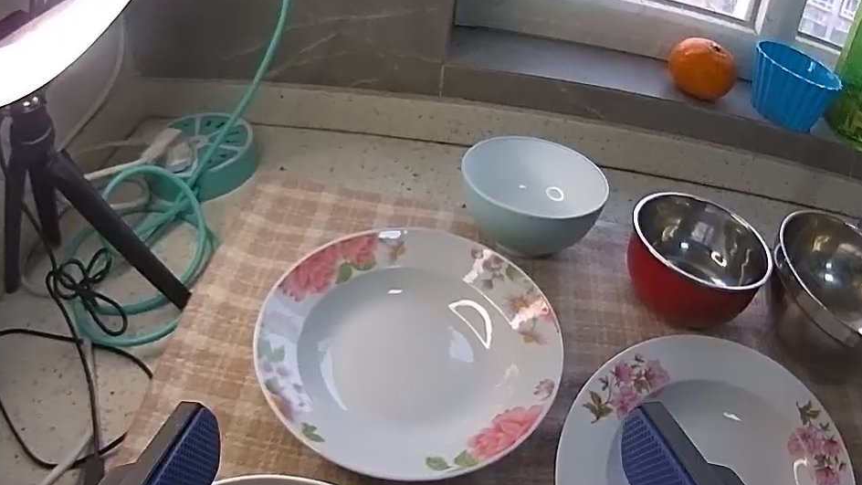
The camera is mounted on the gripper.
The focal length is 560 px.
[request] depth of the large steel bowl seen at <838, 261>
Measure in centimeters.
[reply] ~36.5 centimeters
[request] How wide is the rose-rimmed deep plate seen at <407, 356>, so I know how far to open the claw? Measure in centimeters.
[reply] ~17.5 centimeters
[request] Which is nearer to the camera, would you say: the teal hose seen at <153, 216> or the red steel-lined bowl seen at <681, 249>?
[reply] the red steel-lined bowl
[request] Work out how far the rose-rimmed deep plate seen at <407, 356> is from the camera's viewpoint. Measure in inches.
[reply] ~13.6 inches
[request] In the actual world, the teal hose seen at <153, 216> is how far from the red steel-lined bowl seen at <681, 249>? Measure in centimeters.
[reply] ~45.1 centimeters
